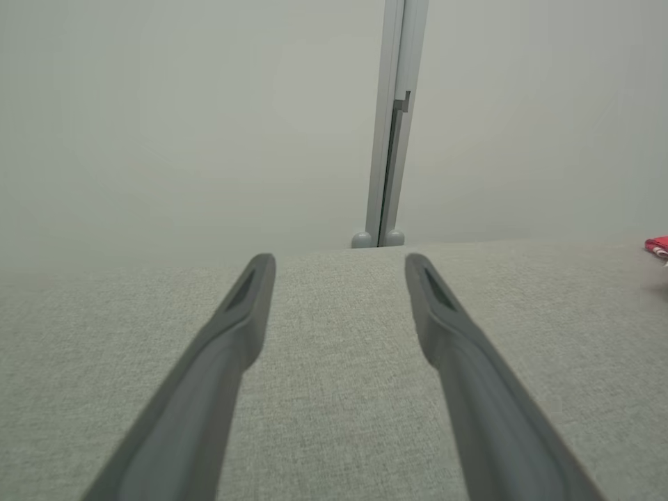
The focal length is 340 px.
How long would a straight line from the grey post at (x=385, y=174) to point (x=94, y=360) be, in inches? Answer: Around 20.9in, point to point.
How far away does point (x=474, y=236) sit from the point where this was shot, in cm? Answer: Estimated at 72.9cm.
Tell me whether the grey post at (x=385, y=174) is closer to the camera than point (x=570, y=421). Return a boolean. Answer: False
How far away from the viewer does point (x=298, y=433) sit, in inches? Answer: I'd estimate 6.9in.
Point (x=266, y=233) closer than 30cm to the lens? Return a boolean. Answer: False
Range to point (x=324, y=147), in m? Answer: 0.580m or so.
